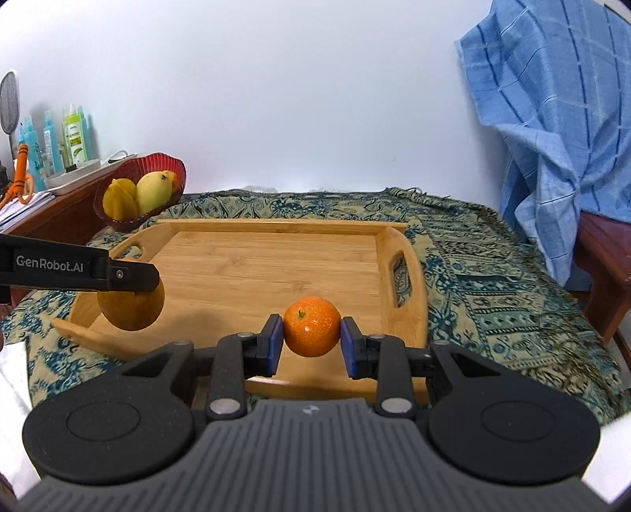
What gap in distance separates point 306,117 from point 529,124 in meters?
0.510

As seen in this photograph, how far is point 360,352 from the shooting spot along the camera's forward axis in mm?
101

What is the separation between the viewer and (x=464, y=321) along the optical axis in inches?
10.02

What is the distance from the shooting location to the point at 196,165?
0.727 m

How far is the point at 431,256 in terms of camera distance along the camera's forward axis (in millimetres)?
357

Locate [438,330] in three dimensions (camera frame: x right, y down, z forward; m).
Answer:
(0.117, 0.073, 0.248)

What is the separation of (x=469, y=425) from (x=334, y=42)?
0.716 metres

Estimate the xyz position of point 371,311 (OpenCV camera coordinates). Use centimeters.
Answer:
(5.6, 5.6, 26.6)

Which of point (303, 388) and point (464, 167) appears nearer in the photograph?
point (303, 388)

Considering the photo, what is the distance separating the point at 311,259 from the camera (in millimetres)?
348

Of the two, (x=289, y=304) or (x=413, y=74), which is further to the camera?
(x=413, y=74)

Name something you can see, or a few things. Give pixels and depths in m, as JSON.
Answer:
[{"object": "small mandarin", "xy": [311, 326], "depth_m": 0.142}, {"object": "patterned cloth", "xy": [493, 282], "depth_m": 0.308}]

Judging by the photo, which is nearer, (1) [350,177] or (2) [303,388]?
(2) [303,388]

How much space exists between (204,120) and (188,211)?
0.310 meters

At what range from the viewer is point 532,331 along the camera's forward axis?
23.4 centimetres

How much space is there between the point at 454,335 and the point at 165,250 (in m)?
0.377

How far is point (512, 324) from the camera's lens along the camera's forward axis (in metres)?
0.245

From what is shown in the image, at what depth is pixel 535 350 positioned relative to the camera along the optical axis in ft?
0.694
